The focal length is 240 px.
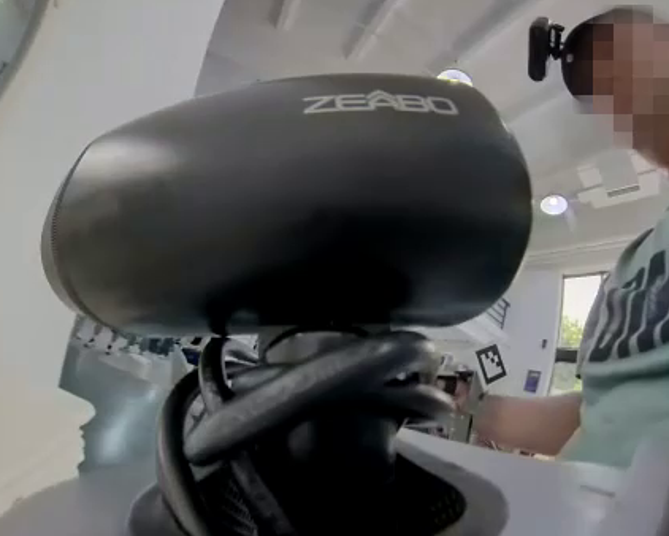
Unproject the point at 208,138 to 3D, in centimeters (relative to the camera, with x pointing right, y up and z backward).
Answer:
(-3.2, 3.5, -5.6)

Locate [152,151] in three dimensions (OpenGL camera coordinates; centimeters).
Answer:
(-5.1, 3.6, -5.7)

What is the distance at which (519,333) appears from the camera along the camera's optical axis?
4.524m

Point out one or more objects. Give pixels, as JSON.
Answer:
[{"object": "dark cord", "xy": [276, 406]}]

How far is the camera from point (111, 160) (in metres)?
0.057

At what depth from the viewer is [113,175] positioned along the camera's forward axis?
0.185 ft

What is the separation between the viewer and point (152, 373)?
264.3 centimetres

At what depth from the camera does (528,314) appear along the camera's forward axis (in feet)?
14.976

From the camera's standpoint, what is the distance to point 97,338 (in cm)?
285.9

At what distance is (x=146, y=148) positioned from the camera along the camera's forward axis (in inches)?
2.24

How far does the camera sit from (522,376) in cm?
402.2
